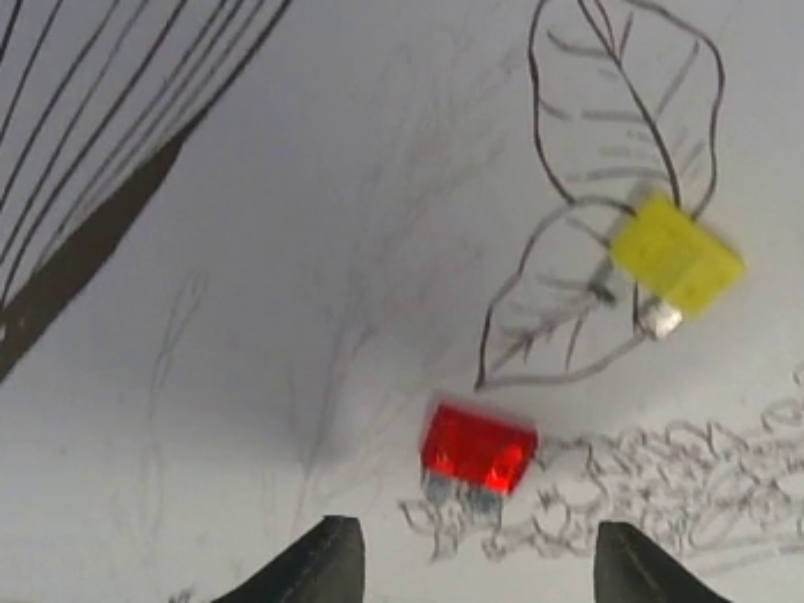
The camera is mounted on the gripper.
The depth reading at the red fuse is 0.160 metres.
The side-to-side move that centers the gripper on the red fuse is 0.005 metres right.
